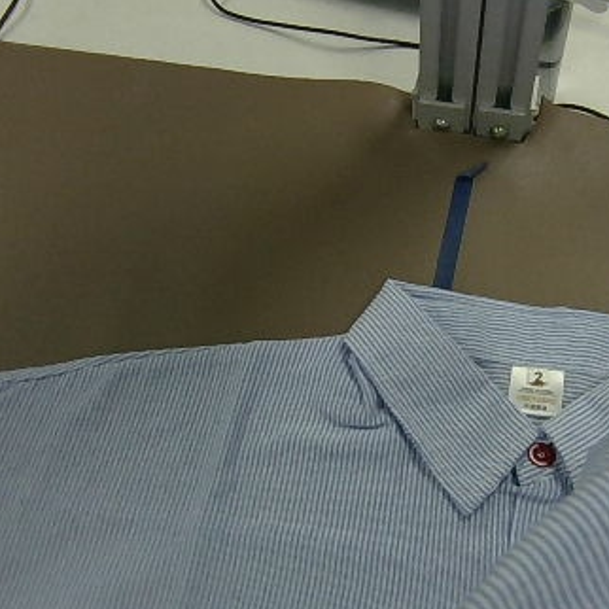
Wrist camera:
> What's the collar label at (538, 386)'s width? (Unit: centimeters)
2.6 centimeters.
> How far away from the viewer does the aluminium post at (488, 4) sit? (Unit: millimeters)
421 millimeters.
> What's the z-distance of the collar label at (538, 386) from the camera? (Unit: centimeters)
42.5 centimeters.
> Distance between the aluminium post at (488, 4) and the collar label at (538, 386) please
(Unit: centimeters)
18.6 centimeters.
